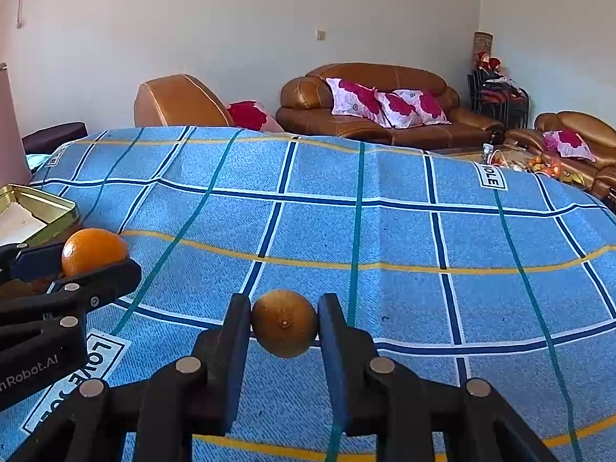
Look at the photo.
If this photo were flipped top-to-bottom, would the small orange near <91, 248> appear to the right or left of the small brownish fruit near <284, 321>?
Left

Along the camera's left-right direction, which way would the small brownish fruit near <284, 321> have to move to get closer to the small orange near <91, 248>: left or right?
Left

